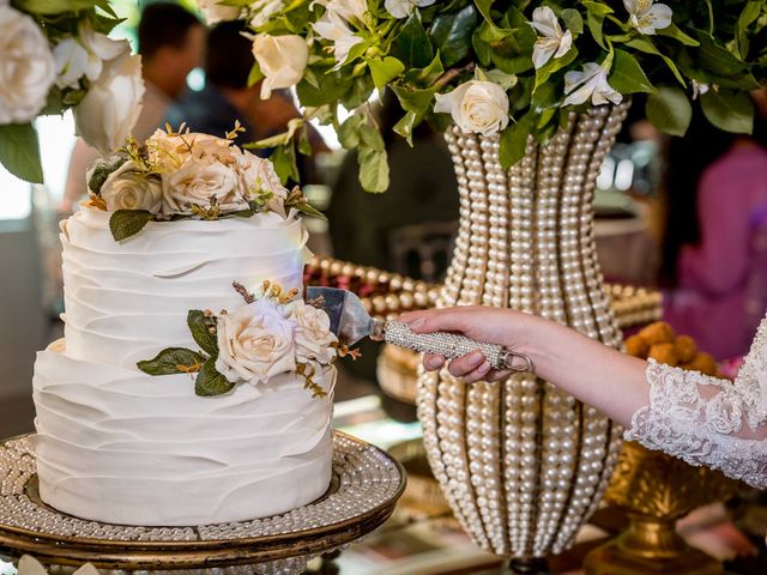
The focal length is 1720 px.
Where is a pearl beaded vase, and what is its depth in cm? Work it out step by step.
Location: (547, 273)
Endpoints: (511, 554), (536, 144)
Size in pixels = sqrt((536 - 511)^2 + (554 - 144)^2) = 411 px
Physical size ≈ 39.8 cm
Distance from the camera = focal length * physical size / size in pixels = 1720 * 39.8 / 411 = 166.6 cm
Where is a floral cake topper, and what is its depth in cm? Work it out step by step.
Location: (187, 182)
Endpoints: (89, 182), (300, 189)
Size in pixels = sqrt((300 - 89)^2 + (189 - 182)^2) = 211 px
Physical size ≈ 16.6 cm
Distance from the camera = focal length * physical size / size in pixels = 1720 * 16.6 / 211 = 135.3 cm
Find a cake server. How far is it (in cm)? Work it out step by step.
Location: (400, 332)
Endpoints: (307, 301), (530, 368)
Size in pixels = sqrt((530 - 307)^2 + (368 - 301)^2) = 233 px
Physical size ≈ 19.8 cm
Distance from the camera = focal length * physical size / size in pixels = 1720 * 19.8 / 233 = 146.2 cm
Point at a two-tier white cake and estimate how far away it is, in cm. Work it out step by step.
Location: (163, 416)
Endpoints: (151, 222), (192, 524)
Size in pixels = sqrt((192 - 151)^2 + (524 - 222)^2) = 305 px
Physical size ≈ 24.1 cm
Distance from the camera = focal length * physical size / size in pixels = 1720 * 24.1 / 305 = 135.9 cm
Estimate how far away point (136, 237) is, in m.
1.346
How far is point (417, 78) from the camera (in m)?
1.534
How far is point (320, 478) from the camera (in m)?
1.424
